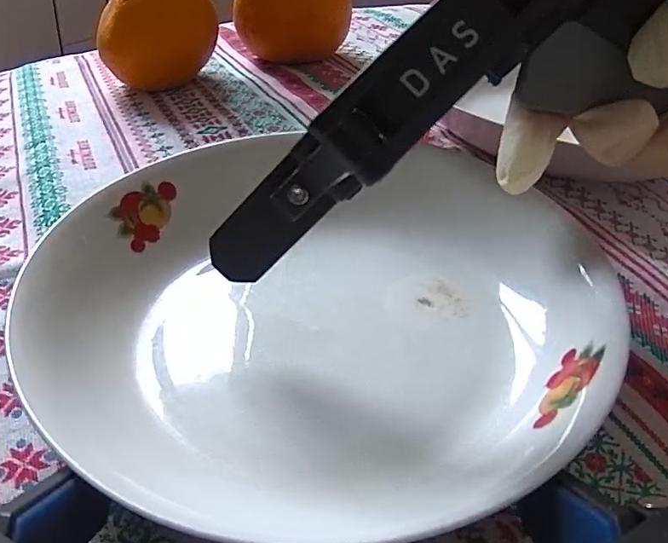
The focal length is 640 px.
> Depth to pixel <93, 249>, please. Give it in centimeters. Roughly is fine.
21 centimeters
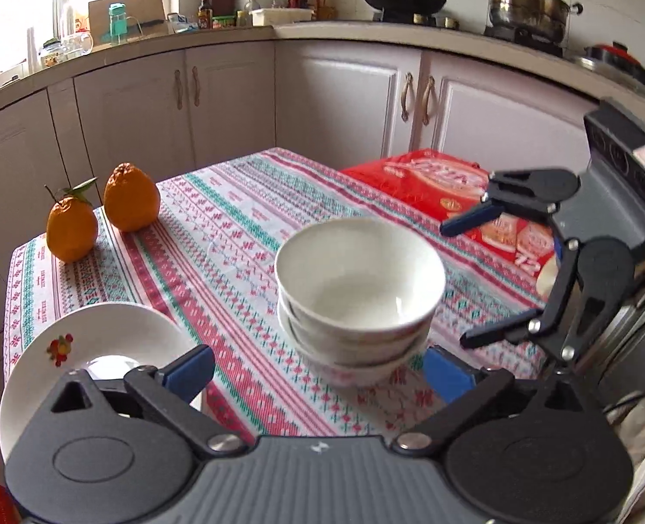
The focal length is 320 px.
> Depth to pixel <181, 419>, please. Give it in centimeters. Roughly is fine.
6 centimeters
